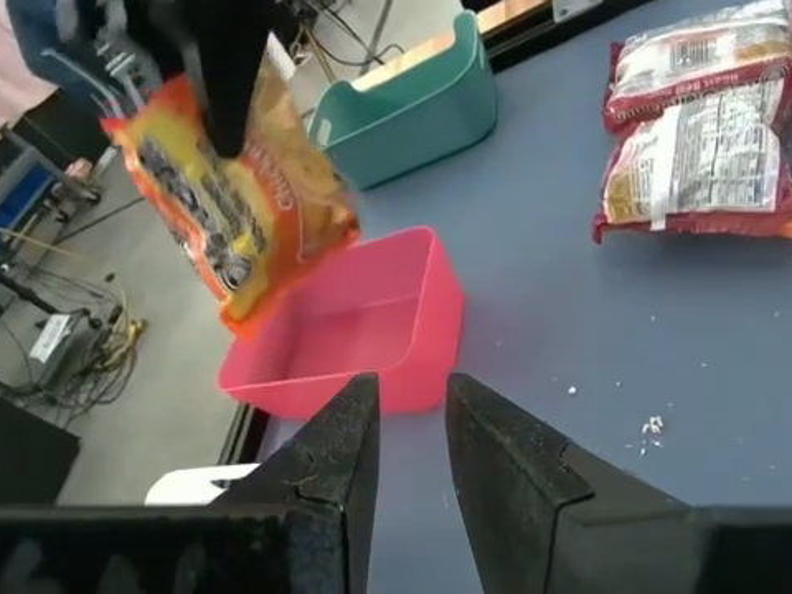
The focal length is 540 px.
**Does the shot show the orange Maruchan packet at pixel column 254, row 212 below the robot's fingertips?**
no

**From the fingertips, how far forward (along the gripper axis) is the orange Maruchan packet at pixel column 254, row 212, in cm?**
19.7cm

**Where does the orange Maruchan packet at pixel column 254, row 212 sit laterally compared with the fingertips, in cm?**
left by 7.1cm

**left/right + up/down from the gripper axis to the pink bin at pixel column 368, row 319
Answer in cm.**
left by 0.8cm, down by 12.0cm

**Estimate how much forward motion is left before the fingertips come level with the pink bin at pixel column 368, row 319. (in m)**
0.341m

